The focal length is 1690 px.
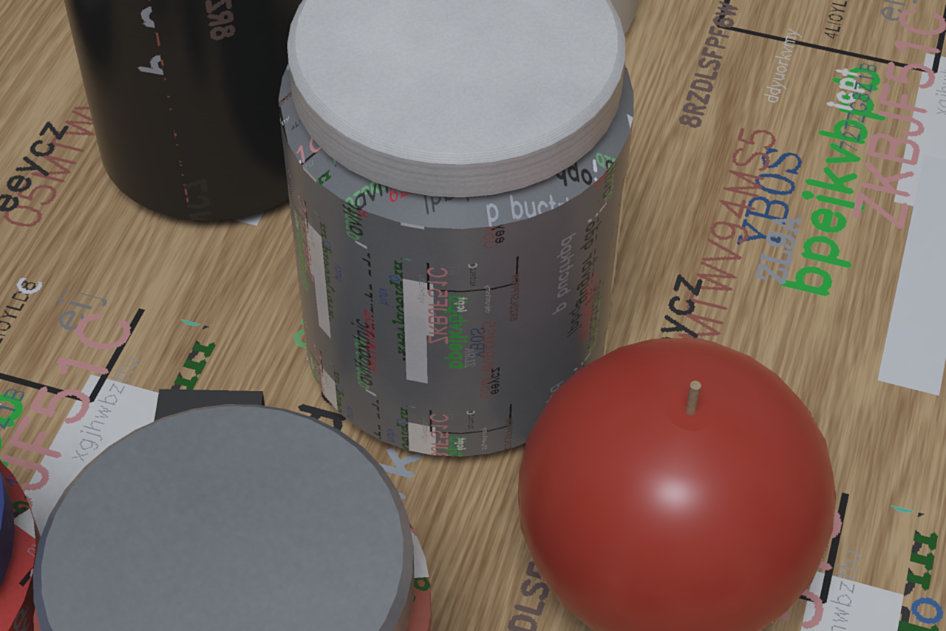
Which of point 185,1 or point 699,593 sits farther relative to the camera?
point 185,1

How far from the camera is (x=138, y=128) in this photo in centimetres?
49.6

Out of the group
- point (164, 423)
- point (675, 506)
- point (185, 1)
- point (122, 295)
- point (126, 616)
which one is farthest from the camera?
point (122, 295)

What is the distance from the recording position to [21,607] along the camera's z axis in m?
0.359

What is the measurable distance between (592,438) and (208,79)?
0.160 m

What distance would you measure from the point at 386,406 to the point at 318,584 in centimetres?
12.2

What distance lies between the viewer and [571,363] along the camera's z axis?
1.499ft

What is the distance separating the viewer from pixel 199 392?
1.491ft

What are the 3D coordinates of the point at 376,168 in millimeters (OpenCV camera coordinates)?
(-22, -34, 389)

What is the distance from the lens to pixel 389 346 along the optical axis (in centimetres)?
43.5

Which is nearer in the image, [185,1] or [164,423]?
[164,423]

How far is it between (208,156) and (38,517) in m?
0.116

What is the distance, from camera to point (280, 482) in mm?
354

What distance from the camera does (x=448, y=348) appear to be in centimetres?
43.0

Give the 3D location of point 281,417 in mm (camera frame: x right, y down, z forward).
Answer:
(-41, 22, 364)

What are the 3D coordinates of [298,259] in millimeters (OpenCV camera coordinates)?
(-46, -15, 449)

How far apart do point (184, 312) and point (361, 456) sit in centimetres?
16.5

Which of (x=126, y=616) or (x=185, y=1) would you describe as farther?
(x=185, y=1)

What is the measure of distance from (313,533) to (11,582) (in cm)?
6.8

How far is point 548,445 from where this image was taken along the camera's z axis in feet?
1.341

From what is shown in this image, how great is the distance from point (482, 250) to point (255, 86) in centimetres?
11.7

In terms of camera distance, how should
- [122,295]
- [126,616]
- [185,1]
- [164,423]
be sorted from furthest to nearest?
[122,295] → [185,1] → [164,423] → [126,616]

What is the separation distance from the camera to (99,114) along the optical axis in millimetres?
507
